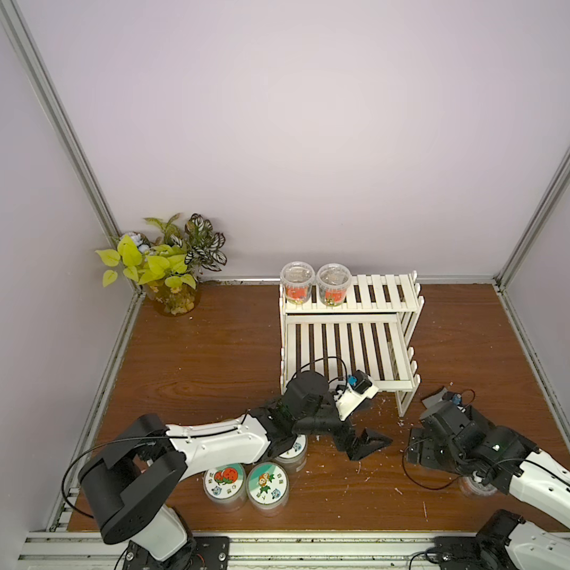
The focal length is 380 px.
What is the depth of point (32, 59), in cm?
76.3
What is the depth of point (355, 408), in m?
0.706
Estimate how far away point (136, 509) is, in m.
0.439
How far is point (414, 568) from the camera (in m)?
0.738
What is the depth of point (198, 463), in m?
0.510
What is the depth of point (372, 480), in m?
0.850
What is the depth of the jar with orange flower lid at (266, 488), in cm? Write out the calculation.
Actual size: about 8.5 cm
Edges: (245, 488), (288, 488)
Apparent size = 288 - 245 = 43 px
Depth = focal length * actual size / apparent size = 380 * 8.5 / 43 = 75.1 cm
